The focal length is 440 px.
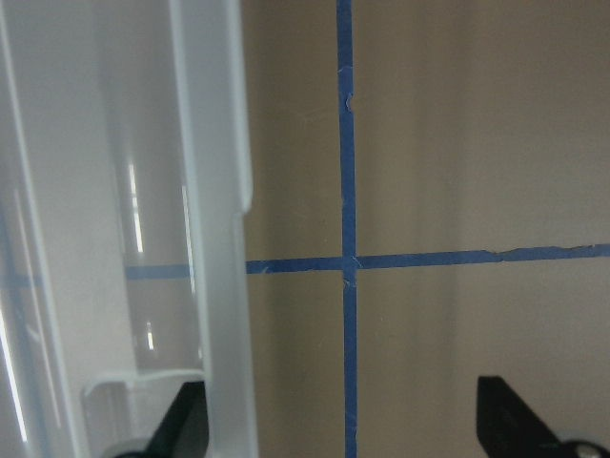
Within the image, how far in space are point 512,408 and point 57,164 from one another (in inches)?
11.94

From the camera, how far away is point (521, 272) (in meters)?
0.336

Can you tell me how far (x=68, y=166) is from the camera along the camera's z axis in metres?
0.302

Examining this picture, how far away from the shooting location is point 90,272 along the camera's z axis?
320 millimetres

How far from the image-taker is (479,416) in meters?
0.144

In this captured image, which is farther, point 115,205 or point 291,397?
point 291,397

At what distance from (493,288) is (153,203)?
25.9cm

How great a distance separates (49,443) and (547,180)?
1.422ft

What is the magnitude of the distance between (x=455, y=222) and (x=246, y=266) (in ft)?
0.512

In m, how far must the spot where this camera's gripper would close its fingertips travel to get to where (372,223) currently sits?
0.177

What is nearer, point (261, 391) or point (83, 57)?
point (83, 57)

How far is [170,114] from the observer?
0.297 m

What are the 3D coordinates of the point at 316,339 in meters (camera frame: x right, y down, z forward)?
(0.008, 0.085, 0.342)

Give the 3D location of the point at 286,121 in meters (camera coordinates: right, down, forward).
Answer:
(-0.014, -0.073, 0.302)

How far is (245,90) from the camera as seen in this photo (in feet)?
0.971

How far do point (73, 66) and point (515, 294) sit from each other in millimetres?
352

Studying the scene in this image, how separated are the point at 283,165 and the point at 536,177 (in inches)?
7.16

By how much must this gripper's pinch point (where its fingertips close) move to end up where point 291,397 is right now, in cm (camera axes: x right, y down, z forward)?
(-2.4, 7.6, 19.3)

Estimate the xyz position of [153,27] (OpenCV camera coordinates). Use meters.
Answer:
(-0.098, -0.129, 0.284)

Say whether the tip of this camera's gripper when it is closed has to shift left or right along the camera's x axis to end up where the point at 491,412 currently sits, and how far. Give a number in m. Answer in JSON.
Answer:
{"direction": "right", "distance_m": 0.044}

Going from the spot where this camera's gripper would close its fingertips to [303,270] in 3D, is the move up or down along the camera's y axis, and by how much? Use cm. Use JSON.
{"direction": "up", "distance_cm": 2.7}

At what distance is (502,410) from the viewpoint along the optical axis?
12.6cm

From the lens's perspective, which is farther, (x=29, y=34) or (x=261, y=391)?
(x=261, y=391)

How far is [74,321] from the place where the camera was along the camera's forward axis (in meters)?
0.328

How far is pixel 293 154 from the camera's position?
1.008 ft
